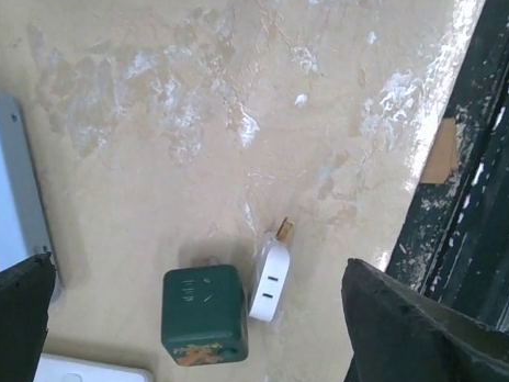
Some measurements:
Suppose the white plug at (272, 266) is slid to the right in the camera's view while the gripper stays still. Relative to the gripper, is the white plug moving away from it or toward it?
Away from it.
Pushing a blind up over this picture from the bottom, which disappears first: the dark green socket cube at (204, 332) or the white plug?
The dark green socket cube.
